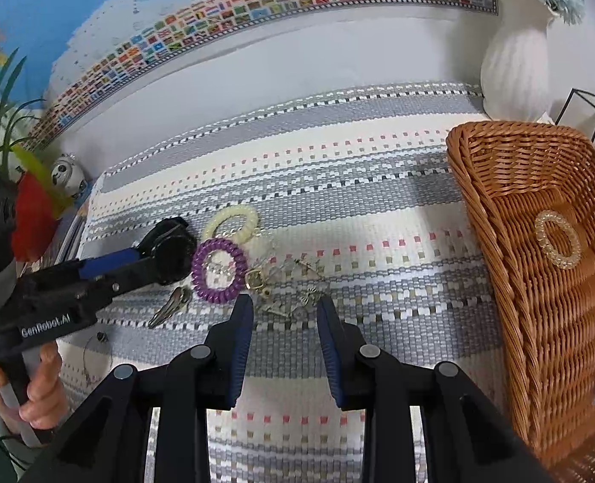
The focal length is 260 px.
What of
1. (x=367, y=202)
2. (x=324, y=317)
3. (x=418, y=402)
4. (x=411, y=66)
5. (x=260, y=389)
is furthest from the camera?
(x=411, y=66)

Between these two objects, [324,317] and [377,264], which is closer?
[324,317]

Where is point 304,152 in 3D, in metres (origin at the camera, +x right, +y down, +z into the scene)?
(0.008, -0.093, 0.264)

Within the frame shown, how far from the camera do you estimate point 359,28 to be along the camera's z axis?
0.732 ft

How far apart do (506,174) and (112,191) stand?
50.3 centimetres

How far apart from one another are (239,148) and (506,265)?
0.935ft

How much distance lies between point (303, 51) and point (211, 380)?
0.33m

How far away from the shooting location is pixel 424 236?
0.19 m

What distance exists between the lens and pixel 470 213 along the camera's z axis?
123mm

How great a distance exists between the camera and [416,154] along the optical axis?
0.23m

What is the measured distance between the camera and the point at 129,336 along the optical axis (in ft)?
0.69

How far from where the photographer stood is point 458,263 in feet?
0.55

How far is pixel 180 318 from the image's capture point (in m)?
0.20

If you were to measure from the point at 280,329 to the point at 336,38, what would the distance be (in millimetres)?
311

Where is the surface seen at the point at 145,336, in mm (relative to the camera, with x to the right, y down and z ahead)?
(-141, 90, 204)

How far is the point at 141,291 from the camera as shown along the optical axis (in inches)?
9.14

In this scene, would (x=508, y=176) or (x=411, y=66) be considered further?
(x=411, y=66)

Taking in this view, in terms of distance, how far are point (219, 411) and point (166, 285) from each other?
0.402 ft

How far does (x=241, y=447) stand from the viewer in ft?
0.46

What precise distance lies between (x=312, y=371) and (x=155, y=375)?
0.12 meters

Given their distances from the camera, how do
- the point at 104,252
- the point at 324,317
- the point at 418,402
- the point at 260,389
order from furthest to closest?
the point at 104,252 > the point at 260,389 > the point at 324,317 > the point at 418,402

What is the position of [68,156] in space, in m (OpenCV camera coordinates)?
(-0.454, -0.167, 0.352)

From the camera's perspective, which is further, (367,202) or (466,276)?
(367,202)
